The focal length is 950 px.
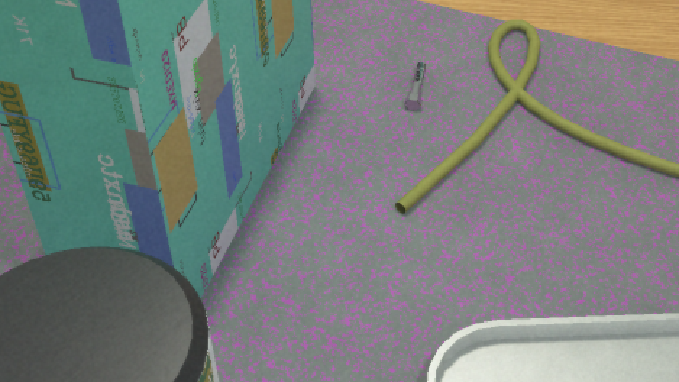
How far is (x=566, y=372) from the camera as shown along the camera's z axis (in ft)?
1.247

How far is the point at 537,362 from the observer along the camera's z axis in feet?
1.259

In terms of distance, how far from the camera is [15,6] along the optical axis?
305 mm

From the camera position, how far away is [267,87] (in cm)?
43.8

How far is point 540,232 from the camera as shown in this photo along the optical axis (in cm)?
43.7

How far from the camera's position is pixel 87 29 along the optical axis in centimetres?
30.2

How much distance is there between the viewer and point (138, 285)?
0.279m

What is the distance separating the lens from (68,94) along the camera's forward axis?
0.326 m
